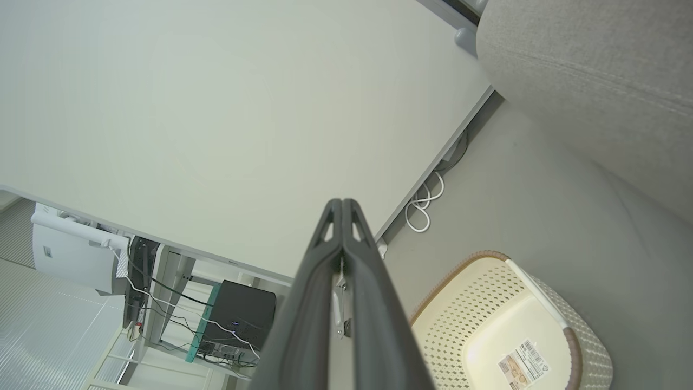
Estimate how far from the lens the point at (159, 98) is. In mm, please. Leave out the unit.
Answer:
649
Could you estimate how far the point at (298, 36) is from the camera? In mm, please. Leave out the unit.
Answer:
604
distance the point at (214, 154) and the point at (159, 98)
In mm, please. Leave out the unit.
Answer:
183
camera distance: the point at (263, 226) less than the point at (214, 154)?
Answer:
no
depth of the point at (88, 66)
In mm, please. Leave out the unit.
Answer:
591
Say which is more distant from the camera: the point at (610, 240) or the point at (136, 119).
Answer:
point at (136, 119)
The point at (610, 240) from the point at (136, 119), distance? In mm, please. Leave out the unit.
Answer:
1044
